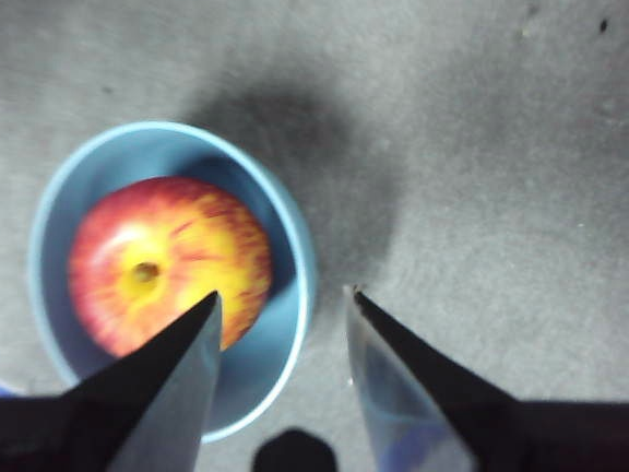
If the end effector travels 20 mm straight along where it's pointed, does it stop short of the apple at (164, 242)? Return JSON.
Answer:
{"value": true}
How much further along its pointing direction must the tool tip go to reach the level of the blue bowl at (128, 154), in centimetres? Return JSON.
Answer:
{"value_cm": 8.1}
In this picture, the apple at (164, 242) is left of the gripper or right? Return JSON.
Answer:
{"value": "left"}
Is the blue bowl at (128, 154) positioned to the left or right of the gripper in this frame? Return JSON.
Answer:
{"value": "left"}
